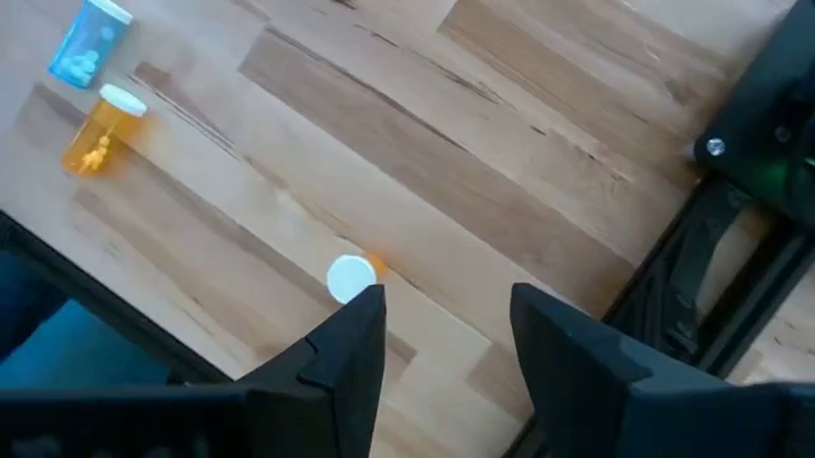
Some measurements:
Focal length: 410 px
> How much farther forward along the gripper's axis is the white cap at (352,272) than the fingertips?
10.8 cm
> Along the approach direction, how far is the blue bottle at (103,19) past the fingertips?
21.3 cm
> The white cap at (352,272), left of the hand or right of it?
Left
> how much to move the arm left or right and up or down so it lines up with the blue bottle at (103,19)
Left: 22.3 cm and up: 9.2 cm
